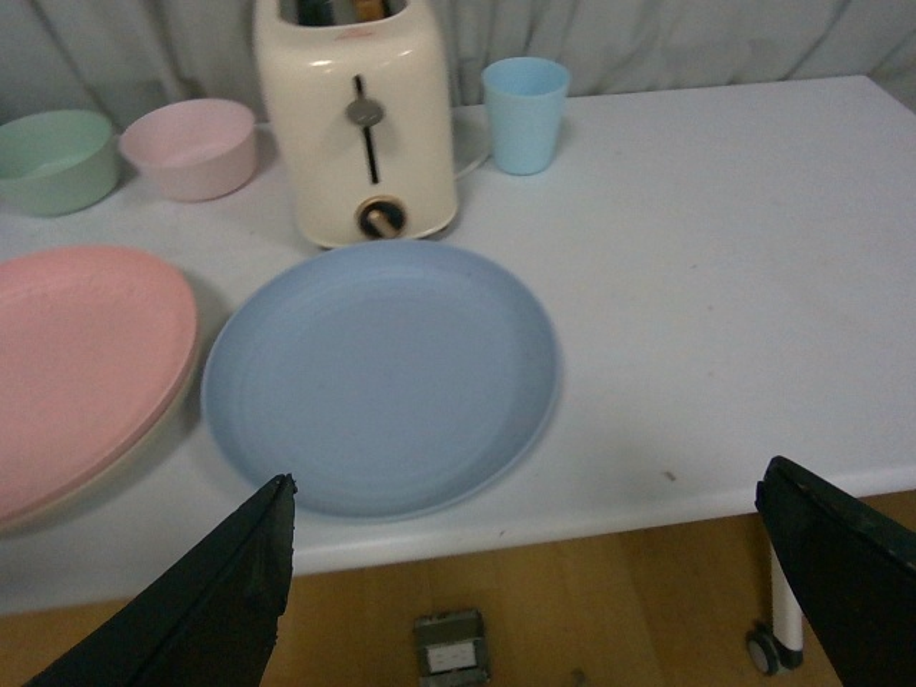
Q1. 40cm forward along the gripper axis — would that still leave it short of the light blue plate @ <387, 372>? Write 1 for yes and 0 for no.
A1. 0

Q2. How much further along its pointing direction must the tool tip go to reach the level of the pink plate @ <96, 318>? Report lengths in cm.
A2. 29.7

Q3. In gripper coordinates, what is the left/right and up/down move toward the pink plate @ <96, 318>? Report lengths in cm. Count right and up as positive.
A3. (-27.7, -11.9)

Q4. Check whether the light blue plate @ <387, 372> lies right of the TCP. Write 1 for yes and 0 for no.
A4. 0

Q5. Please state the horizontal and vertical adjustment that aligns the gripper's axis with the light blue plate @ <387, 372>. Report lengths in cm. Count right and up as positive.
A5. (-5.7, -13.8)

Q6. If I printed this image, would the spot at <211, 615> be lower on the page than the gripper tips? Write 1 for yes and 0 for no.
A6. 1

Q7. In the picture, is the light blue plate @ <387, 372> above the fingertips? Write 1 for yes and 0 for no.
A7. 1

